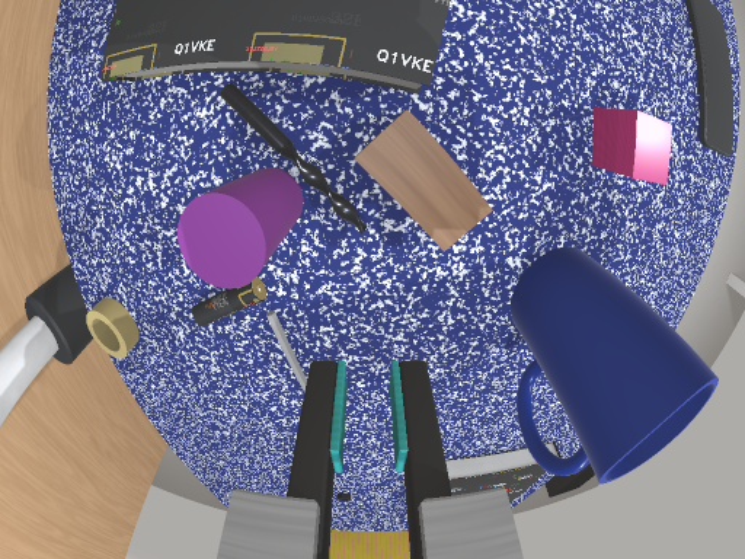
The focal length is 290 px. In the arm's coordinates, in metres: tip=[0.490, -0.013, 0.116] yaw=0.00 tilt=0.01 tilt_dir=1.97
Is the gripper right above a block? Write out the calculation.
Block: at (424, 179)
Where the gripper would land: (368, 278)
Offset right in the picture ≈ 0.022 m
Offset up in the picture ≈ 0.055 m
Picture right, in the arm's axes = (cos(yaw), sin(yaw)) = (cos(0.00), sin(0.00)) = (1.000, 0.000)
Picture up, in the arm's axes = (-sin(yaw), cos(yaw)) = (0.000, 1.000)
Move = offset right × picture right + offset up × picture up = 0.022 × (1.000, 0.000) + 0.055 × (0.000, 1.000) = (0.022, 0.055) m
Target = tip + move = (0.490, -0.013) + (0.022, 0.055) = (0.512, 0.042) m
Length of the move = √(0.022² + 0.055²) = 0.059 m
Lined up (within 0.02 m)? 0.059 ≥ 0.02, so no
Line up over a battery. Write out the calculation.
Battery: at (229, 302)
Where the gripper would land: (368, 278)
Offset right in the picture ≈ -0.077 m
Offset up in the picture ≈ -0.007 m
Picture right, in the arm's axes = (cos(yaw), sin(yaw)) = (cos(0.00), sin(0.00)) = (1.000, 0.000)
Picture up, in the arm's axes = (-sin(yaw), cos(yaw)) = (0.000, 1.000)
Move = offset right × picture right + offset up × picture up = -0.077 × (1.000, 0.000) + (-0.007) × (0.000, 1.000) = (-0.077, -0.007) m
Target = tip + move = (0.490, -0.013) + (-0.077, -0.007) = (0.413, -0.020) m
Length of the move = √((-0.077)² + (-0.007)²) = 0.077 m
Already lined up (within 0.02 m)? 0.077 ≥ 0.02, so no
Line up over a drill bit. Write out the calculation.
Drill bit: at (288, 152)
Where the gripper would land: (368, 278)
Offset right in the picture ≈ -0.036 m
Offset up in the picture ≈ 0.067 m
Picture right, in the arm's axes = (cos(yaw), sin(yaw)) = (cos(0.00), sin(0.00)) = (1.000, 0.000)
Picture up, in the arm's axes = (-sin(yaw), cos(yaw)) = (0.000, 1.000)
Move = offset right × picture right + offset up × picture up = -0.036 × (1.000, 0.000) + 0.067 × (0.000, 1.000) = (-0.036, 0.067) m
Target = tip + move = (0.490, -0.013) + (-0.036, 0.067) = (0.454, 0.054) m
Length of the move = √((-0.036)² + 0.067²) = 0.076 m
Already lined up (within 0.02 m)? 0.076 ≥ 0.02, so no
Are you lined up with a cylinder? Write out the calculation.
Cylinder: at (239, 226)
Where the gripper would land: (368, 278)
Offset right in the picture ≈ -0.040 m
Offset up in the picture ≈ 0.048 m
Picture right, in the arm's axes = (cos(yaw), sin(yaw)) = (cos(0.00), sin(0.00)) = (1.000, 0.000)
Picture up, in the arm's axes = (-sin(yaw), cos(yaw)) = (0.000, 1.000)
Move = offset right × picture right + offset up × picture up = -0.040 × (1.000, 0.000) + 0.048 × (0.000, 1.000) = (-0.040, 0.048) m
Target = tip + move = (0.490, -0.013) + (-0.040, 0.048) = (0.450, 0.035) m
Length of the move = √((-0.040)² + 0.048²) = 0.062 m
Lined up (within 0.02 m)? 0.062 ≥ 0.02, so no
